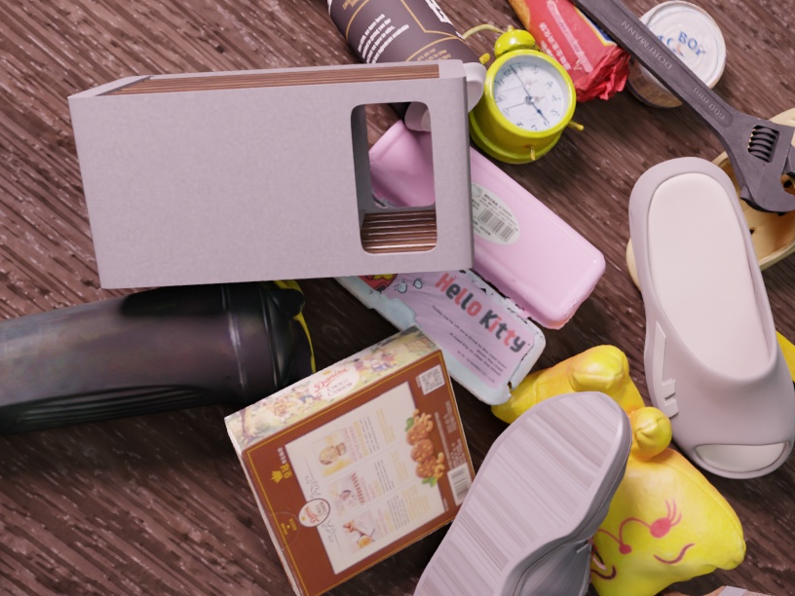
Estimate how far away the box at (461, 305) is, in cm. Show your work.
Endpoints: (371, 147), (575, 313)
Physical span ≈ 19.7 cm
Apparent span = sqrt((575 - 371)^2 + (313 - 147)^2) = 263 px
Focal length ≈ 890 px
Distance = focal length * physical span / apparent span = 890 * 19.7 / 263 = 66.7 cm
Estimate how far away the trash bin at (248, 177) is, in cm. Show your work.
Endpoints: (82, 184), (468, 164)
Physical span ≈ 25.0 cm
Apparent span = sqrt((468 - 82)^2 + (184 - 164)^2) = 387 px
Distance = focal length * physical span / apparent span = 890 * 25.0 / 387 = 57.5 cm
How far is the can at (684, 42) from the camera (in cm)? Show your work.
Endpoints: (676, 0), (676, 107)
Physical span ≈ 9.2 cm
Apparent span = 107 - 0 = 107 px
Distance = focal length * physical span / apparent span = 890 * 9.2 / 107 = 76.5 cm
